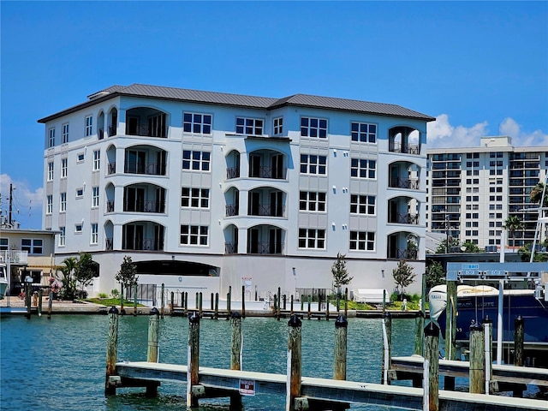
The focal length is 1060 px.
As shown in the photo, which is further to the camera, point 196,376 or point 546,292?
point 546,292

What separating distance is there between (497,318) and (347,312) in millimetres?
35142

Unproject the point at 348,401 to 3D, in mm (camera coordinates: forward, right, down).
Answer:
(25312, 1772, 4680)

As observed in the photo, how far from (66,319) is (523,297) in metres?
33.1

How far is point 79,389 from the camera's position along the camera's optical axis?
33000 mm

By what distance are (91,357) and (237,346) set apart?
14.4 metres

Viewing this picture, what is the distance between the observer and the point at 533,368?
31.6m

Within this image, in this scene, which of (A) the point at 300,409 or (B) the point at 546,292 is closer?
(A) the point at 300,409

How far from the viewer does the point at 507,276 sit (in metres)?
33.5

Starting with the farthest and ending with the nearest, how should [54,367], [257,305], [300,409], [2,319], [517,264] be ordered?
1. [257,305]
2. [2,319]
3. [54,367]
4. [517,264]
5. [300,409]

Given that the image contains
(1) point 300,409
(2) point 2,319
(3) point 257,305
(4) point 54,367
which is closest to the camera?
(1) point 300,409

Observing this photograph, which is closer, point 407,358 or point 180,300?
point 407,358

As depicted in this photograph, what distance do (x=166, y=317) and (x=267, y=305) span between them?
9.01 m

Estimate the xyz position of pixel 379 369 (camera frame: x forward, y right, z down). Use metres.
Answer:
(40.22, 4.02, 6.23)

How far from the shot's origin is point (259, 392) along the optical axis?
27.1 meters

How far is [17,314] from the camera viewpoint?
63156 mm

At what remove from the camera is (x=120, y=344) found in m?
47.9

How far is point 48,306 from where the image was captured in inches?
2616

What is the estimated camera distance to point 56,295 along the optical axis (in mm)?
76250

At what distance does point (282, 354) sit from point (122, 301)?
25.1 meters

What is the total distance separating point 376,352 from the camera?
47938 mm

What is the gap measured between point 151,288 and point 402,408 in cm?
5505

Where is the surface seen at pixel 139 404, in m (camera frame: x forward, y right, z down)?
(29.81, -3.80, 5.61)
